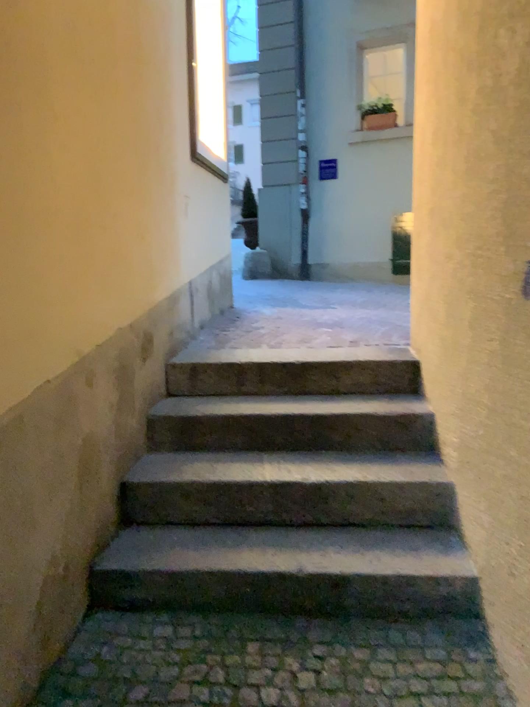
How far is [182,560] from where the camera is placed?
206cm

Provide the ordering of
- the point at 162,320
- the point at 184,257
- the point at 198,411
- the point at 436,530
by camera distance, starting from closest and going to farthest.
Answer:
the point at 436,530 → the point at 198,411 → the point at 162,320 → the point at 184,257

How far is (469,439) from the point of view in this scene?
204cm

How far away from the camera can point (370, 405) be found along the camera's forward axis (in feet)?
8.66

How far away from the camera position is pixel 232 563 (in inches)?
79.9

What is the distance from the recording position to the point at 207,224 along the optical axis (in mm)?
3639

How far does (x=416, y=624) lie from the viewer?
1876 millimetres

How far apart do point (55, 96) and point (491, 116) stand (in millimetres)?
1296

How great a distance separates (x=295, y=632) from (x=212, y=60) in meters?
3.04

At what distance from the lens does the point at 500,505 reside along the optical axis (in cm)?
172

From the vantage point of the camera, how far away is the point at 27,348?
1.58 m

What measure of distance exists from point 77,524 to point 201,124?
244 centimetres

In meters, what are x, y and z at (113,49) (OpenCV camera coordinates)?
(-0.55, -1.07, 2.13)

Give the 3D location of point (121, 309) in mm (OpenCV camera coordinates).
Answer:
(-549, -140, 2266)

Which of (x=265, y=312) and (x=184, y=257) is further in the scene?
(x=265, y=312)

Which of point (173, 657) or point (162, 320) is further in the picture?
point (162, 320)

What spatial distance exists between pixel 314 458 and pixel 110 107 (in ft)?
5.05

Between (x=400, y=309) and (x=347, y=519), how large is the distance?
259 cm

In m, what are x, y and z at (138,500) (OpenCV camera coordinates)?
(-0.49, 0.60, 2.31)

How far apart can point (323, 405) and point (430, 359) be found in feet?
1.75

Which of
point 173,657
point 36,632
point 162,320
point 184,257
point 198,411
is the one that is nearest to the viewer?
point 36,632

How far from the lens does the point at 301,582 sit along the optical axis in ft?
6.35

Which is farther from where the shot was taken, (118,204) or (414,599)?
(118,204)
